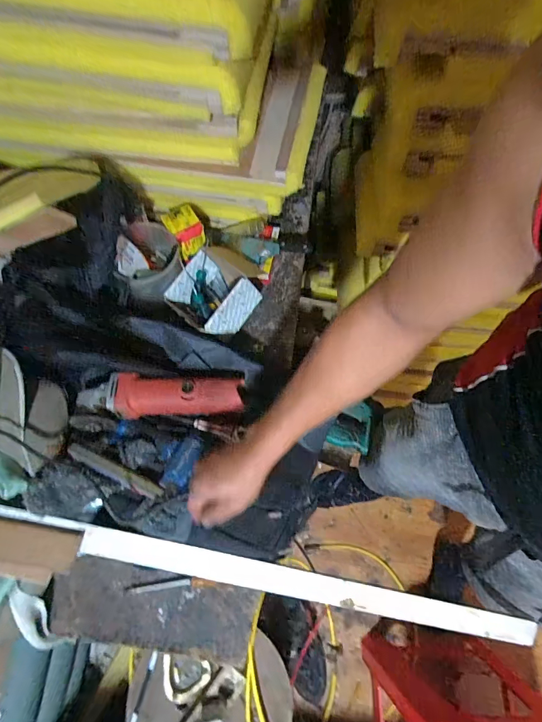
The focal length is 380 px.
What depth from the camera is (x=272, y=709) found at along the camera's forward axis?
822 mm

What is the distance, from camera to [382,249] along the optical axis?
72.2 cm

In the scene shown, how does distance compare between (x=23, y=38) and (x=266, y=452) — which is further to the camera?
(x=23, y=38)

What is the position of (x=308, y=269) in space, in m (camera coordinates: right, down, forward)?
(0.119, -0.295, 1.228)

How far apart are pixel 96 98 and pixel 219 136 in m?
0.196

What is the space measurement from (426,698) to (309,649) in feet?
1.204

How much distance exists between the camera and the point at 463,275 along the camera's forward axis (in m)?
0.271

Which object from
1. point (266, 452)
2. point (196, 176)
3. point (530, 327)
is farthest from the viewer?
point (196, 176)

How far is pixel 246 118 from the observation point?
0.611 metres

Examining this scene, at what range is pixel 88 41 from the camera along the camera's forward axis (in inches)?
20.56

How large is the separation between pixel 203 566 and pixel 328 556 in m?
0.701

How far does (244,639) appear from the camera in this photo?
22.44 inches

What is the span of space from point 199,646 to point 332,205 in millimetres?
1161

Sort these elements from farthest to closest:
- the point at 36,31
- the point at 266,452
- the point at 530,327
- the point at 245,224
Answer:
1. the point at 245,224
2. the point at 36,31
3. the point at 266,452
4. the point at 530,327

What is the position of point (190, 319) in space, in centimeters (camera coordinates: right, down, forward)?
(-14.9, -7.7, 71.2)

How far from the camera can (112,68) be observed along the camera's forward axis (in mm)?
558

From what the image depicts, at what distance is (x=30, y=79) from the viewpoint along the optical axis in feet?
1.918

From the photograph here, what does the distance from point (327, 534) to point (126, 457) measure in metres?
0.796

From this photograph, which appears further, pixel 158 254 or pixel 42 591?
pixel 158 254

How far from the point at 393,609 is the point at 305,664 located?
64.4 cm

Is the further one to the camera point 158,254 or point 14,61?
point 158,254

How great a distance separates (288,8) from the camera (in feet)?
2.504

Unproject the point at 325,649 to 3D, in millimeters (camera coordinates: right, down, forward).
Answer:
(152, 809, 1069)
